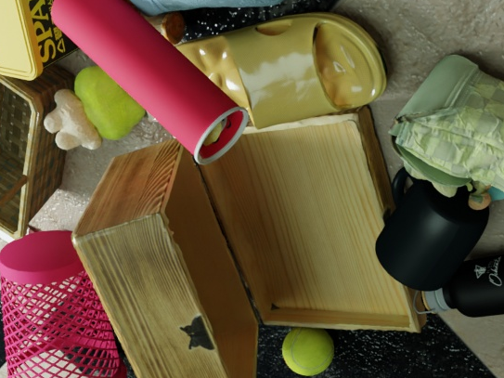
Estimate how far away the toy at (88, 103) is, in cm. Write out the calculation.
Edge pixels: (118, 85), (58, 146)
Actual size ≈ 10.2 cm
Size in the image = √((118 − 58)² + (146 − 85)²) = 86 px
Focal length ≈ 850 px
Depth = focal length × actual size ÷ size in the image = 850 × 10.2 ÷ 86 = 100.8 cm
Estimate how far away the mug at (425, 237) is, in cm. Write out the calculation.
Edge pixels: (460, 187), (428, 291)
Actual size ≈ 10.9 cm
Size in the image = √((460 − 428)² + (291 − 187)²) = 109 px
Depth = focal length × actual size ÷ size in the image = 850 × 10.9 ÷ 109 = 85.0 cm
